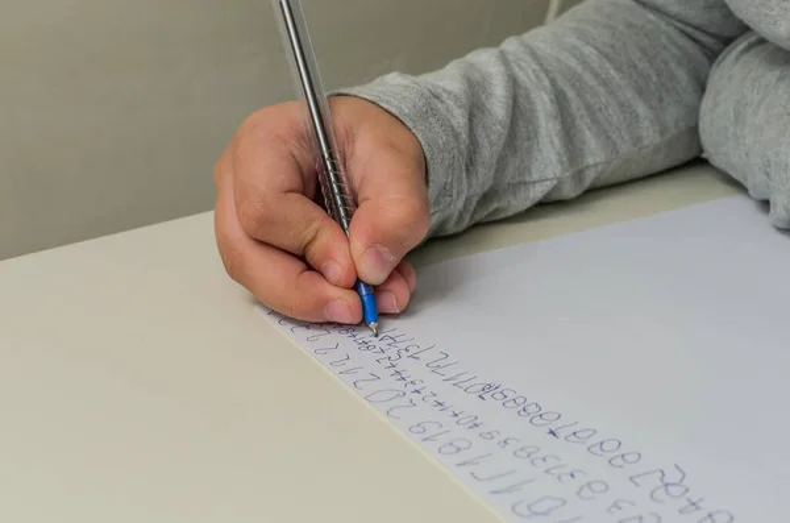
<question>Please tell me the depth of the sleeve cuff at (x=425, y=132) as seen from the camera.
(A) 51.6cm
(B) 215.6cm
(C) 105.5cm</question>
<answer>(A) 51.6cm</answer>
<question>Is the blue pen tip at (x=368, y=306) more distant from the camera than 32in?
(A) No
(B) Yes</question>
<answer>(A) No</answer>
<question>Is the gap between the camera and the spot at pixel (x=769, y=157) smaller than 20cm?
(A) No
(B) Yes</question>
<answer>(A) No</answer>
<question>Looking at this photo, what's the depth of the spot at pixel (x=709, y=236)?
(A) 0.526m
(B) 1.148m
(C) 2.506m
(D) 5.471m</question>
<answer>(A) 0.526m</answer>
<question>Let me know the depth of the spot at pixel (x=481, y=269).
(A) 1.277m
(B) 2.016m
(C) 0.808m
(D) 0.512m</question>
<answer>(D) 0.512m</answer>
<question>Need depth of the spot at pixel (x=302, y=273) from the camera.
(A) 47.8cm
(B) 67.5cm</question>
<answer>(A) 47.8cm</answer>
